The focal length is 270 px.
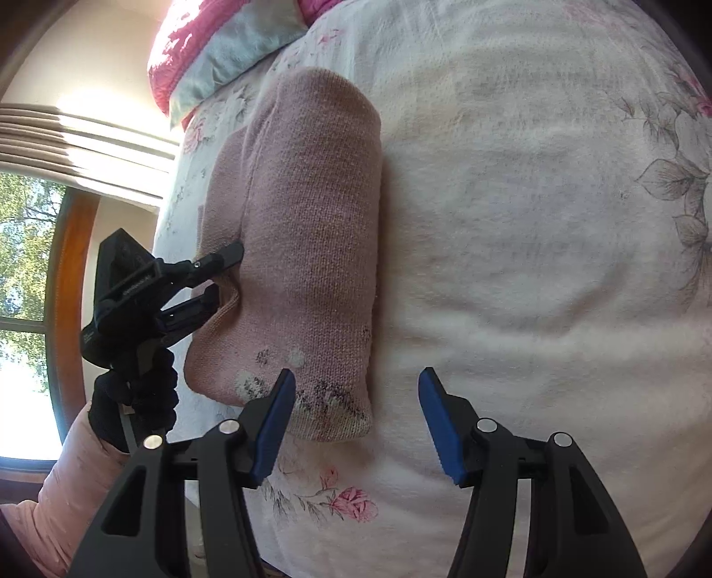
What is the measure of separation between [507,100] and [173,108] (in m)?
0.787

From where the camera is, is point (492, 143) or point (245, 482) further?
point (492, 143)

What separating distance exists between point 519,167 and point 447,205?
5.8 centimetres

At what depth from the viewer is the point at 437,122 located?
0.566ft

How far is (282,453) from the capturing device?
0.242 meters

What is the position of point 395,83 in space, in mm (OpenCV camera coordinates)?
(37, -204, 191)

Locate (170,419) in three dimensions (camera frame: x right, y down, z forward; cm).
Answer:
(-17.1, 10.9, 19.2)

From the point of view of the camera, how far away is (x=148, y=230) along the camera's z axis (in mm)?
958

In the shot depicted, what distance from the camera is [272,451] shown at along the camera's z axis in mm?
81

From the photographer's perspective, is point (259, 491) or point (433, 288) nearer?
point (433, 288)

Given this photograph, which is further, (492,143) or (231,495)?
(492,143)

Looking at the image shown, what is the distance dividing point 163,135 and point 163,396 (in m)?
1.299

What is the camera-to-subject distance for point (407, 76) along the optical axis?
0.185m

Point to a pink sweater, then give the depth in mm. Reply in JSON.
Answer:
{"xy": [311, 231], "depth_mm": 166}

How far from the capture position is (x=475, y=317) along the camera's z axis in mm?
154

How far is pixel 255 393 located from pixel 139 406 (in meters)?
0.114

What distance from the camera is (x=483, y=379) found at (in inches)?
5.73

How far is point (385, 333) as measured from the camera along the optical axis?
19.0cm
